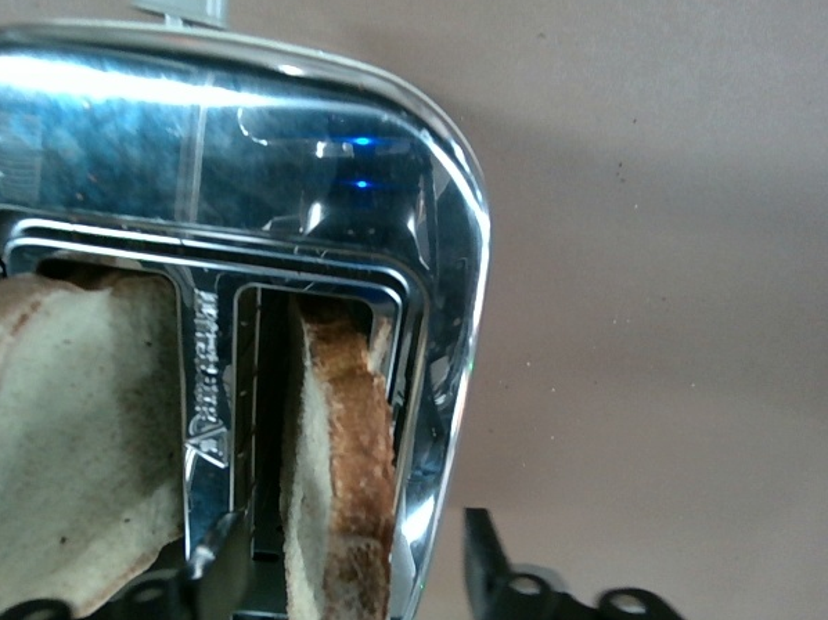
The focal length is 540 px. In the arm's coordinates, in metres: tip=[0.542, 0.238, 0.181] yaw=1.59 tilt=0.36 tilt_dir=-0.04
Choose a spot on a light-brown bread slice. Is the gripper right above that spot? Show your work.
Light-brown bread slice: at (337, 487)
Going straight down, the gripper lands at: (377, 297)
Offset right in the picture ≈ 0.001 m
Offset up in the picture ≈ 0.046 m, after correcting for the viewing angle (in raw pixels, the point is below the landing spot)
Picture right, in the arm's axes = (cos(yaw), sin(yaw)) = (cos(1.59), sin(1.59)) = (-0.019, 1.000)
Picture up, in the arm's axes = (-sin(yaw), cos(yaw)) = (-1.000, -0.019)
Move = offset right × picture right + offset up × picture up = 0.001 × (-0.019, 1.000) + 0.046 × (-1.000, -0.019) = (-0.046, 0.000) m
Goal = tip + move = (0.542, 0.238) + (-0.046, 0.000) = (0.496, 0.238) m
Distance to move = √((-0.046)² + 0.000²) = 0.046 m
Lined up (within 0.02 m)? 0.046 ≥ 0.02, so no
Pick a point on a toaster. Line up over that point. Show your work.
Toaster: at (254, 172)
Going straight down, the gripper lands at: (377, 297)
Offset right in the picture ≈ -0.019 m
Offset up in the picture ≈ 0.107 m
Picture right, in the arm's axes = (cos(yaw), sin(yaw)) = (cos(1.59), sin(1.59)) = (-0.019, 1.000)
Picture up, in the arm's axes = (-sin(yaw), cos(yaw)) = (-1.000, -0.019)
Move = offset right × picture right + offset up × picture up = -0.019 × (-0.019, 1.000) + 0.107 × (-1.000, -0.019) = (-0.107, -0.021) m
Goal = tip + move = (0.542, 0.238) + (-0.107, -0.021) = (0.435, 0.217) m
Distance to move = √((-0.107)² + (-0.021)²) = 0.109 m
Lined up already (within 0.02 m)? 0.109 ≥ 0.02, so no
